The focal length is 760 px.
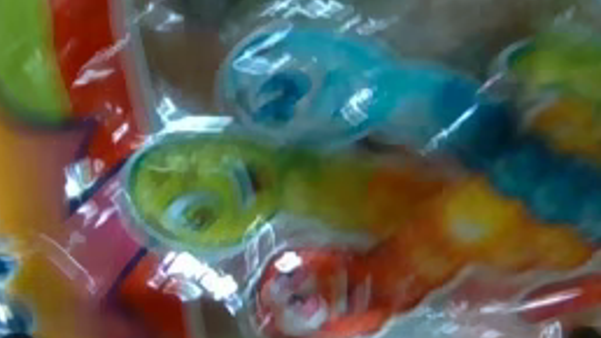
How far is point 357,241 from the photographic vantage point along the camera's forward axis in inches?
3.41

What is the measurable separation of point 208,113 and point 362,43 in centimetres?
1.8

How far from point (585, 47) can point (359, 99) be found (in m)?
0.023

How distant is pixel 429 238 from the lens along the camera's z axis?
3.34 inches

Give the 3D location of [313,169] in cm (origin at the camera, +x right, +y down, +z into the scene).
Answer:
(0.1, 0.0, 8.5)

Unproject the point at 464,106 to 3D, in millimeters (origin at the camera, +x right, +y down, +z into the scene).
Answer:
(17, -7, 80)

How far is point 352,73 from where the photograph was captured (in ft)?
0.260

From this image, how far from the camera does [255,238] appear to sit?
87 millimetres

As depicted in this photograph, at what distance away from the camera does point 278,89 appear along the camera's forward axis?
0.080 meters

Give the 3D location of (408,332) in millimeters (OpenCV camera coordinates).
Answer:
(12, 19, 89)

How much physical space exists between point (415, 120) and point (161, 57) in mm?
28

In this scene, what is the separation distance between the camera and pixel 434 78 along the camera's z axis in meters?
0.079

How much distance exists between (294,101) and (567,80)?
0.028 meters

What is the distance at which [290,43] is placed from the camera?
3.05 inches

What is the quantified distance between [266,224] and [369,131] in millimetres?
16

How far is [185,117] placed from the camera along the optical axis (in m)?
0.081

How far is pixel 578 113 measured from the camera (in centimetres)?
7.5
